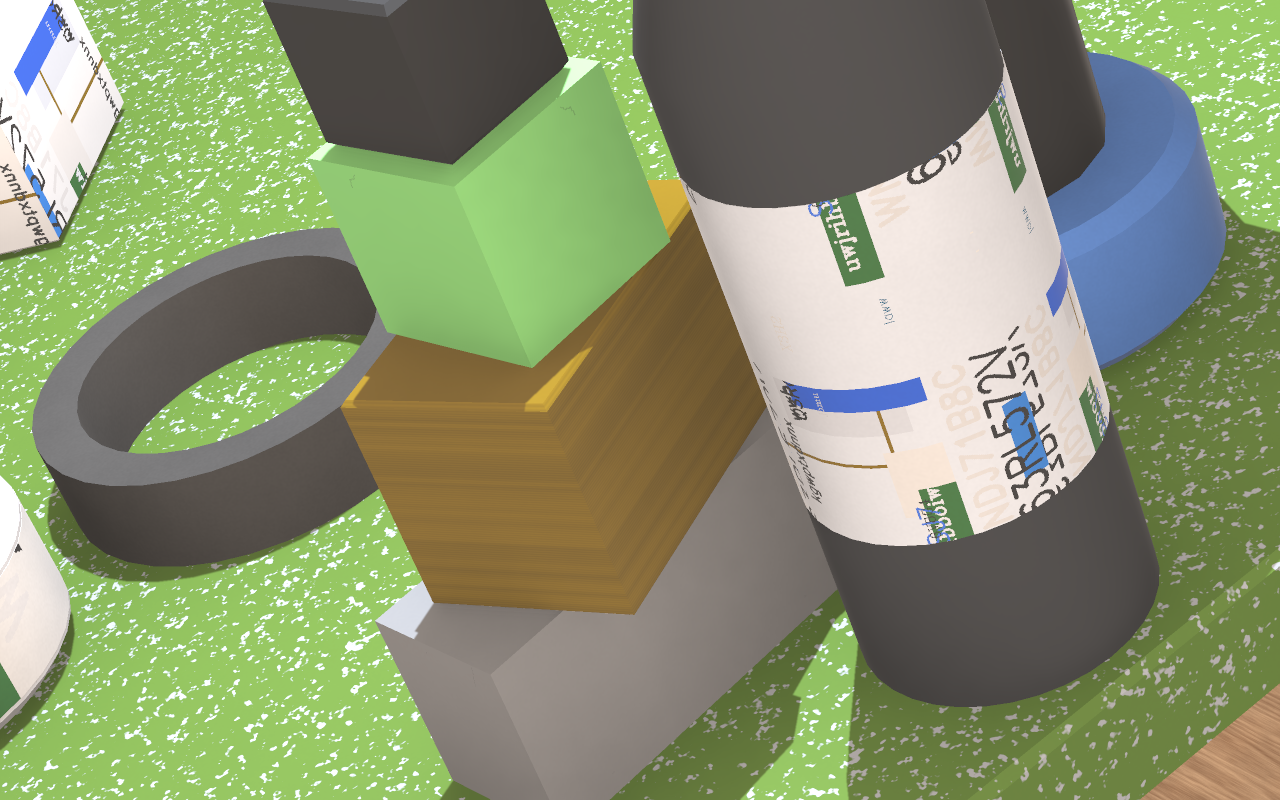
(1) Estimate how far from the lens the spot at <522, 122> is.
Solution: Approximately 55.1 centimeters
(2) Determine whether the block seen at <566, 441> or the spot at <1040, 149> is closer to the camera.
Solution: The block seen at <566, 441>
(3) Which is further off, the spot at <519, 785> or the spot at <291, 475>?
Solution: The spot at <291, 475>
